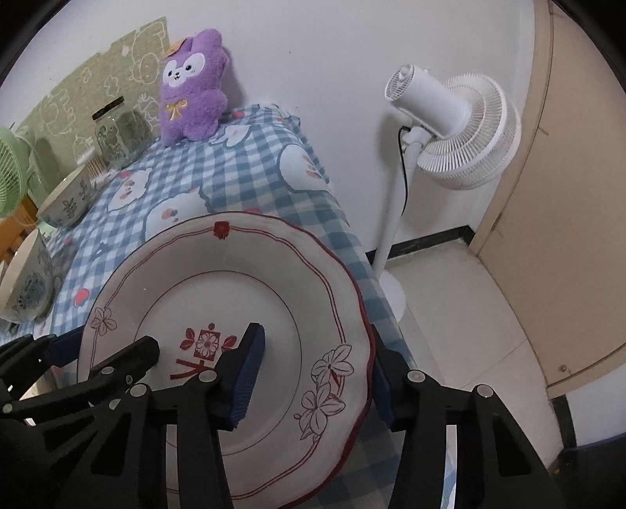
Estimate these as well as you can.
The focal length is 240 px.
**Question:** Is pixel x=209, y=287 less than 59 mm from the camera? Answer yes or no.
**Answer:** No.

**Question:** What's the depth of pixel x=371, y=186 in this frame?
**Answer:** Roughly 68.1 cm.

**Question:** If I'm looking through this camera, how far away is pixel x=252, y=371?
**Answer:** Roughly 9.5 cm.

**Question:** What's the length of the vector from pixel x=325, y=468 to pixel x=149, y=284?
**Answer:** Roughly 15.0 cm.

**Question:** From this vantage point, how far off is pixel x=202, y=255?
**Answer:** Roughly 14.8 cm.

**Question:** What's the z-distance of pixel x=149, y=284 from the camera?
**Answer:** Roughly 13.8 cm.

